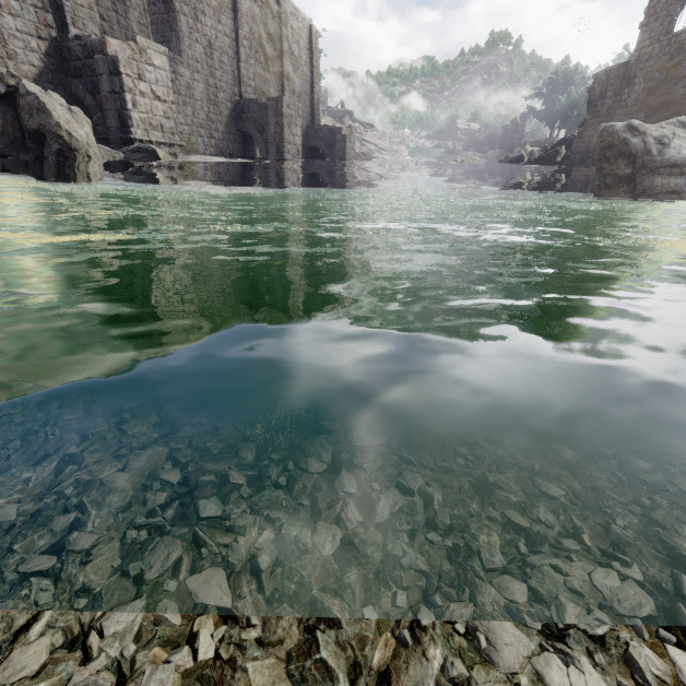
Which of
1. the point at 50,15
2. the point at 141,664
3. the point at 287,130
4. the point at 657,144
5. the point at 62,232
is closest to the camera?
the point at 141,664

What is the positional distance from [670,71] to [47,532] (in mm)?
33860

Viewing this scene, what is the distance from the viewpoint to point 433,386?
3.07 metres

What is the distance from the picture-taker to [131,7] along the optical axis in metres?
14.2

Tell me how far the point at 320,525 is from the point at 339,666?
0.56 metres

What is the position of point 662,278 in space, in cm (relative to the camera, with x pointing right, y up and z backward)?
(656, 133, -714)

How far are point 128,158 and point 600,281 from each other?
14.2m

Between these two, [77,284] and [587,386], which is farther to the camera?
[77,284]

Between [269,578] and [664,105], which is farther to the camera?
[664,105]

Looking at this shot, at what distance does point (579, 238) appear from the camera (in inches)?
427

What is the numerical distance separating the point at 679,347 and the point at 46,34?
19.0 metres

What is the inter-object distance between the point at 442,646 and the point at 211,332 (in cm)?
300

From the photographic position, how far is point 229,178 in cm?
1024

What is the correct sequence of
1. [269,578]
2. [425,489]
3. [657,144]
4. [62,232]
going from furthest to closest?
[657,144] > [62,232] > [425,489] > [269,578]

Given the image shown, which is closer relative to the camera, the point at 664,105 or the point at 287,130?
the point at 287,130

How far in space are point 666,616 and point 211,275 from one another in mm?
5373

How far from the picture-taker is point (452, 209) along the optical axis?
16695mm

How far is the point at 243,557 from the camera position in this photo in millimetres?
1633

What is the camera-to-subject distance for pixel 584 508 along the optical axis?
1.99 metres

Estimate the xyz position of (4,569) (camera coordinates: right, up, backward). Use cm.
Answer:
(-142, -95, -148)

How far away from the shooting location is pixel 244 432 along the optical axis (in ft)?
7.79

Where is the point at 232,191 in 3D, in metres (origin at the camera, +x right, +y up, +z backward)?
(-2.99, 4.09, -9.44)

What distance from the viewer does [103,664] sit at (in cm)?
125
